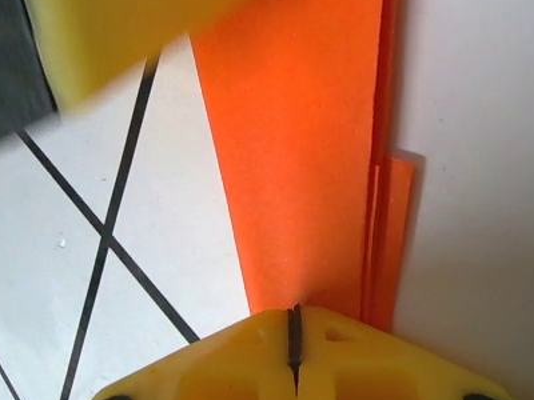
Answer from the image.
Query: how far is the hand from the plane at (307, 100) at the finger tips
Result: 0.042 metres.
